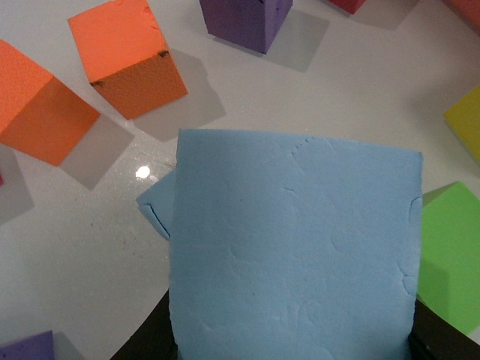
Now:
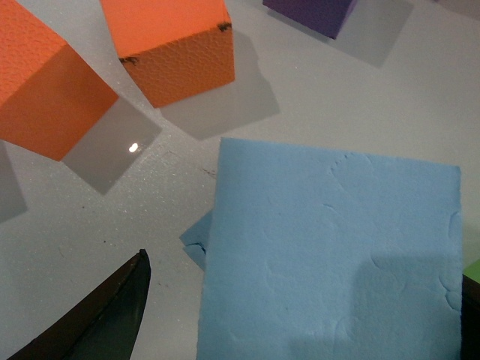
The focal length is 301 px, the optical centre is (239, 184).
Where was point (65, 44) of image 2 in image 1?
[52, 77]
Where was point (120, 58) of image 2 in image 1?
[90, 83]
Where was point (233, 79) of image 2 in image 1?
[186, 92]
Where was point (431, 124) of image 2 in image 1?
[349, 113]
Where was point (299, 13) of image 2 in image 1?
[235, 37]
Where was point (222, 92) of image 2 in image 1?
[180, 103]
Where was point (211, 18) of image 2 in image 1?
[153, 47]
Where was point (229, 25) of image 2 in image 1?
[167, 52]
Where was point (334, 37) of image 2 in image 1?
[265, 52]
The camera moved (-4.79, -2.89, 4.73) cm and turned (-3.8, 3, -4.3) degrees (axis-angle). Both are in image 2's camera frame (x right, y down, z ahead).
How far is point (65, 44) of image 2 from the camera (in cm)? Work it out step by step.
In image 1: (52, 77)
Lens distortion: small
With the camera's turn undone = (52, 77) rotated by (3.8, -3, 4.3) degrees = (34, 34)
Shift in x = 34 − 65 = -31 px
Pixels from centre = 34 − 239 = -205 px
Depth = (focal length × move right − pixels from centre × move ahead) / shift = (301 × (-4.79) − (-205) × 4.73) / (-31) = (-1441.79 − (-969.65)) / (-31) = -472.14 / (-31) = 15.2 cm
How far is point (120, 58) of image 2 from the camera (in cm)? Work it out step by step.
In image 1: (90, 83)
Lens distortion: small
With the camera's turn undone = (90, 83) rotated by (3.8, -3, 4.3) degrees = (75, 45)
Shift in x = 75 − 120 = -45 px
Pixels from centre = 75 − 239 = -164 px
Depth = (focal length × move right − pixels from centre × move ahead) / shift = (301 × (-4.79) − (-164) × 4.73) / (-45) = (-1441.79 − (-775.72)) / (-45) = -666.07 / (-45) = 14.8 cm
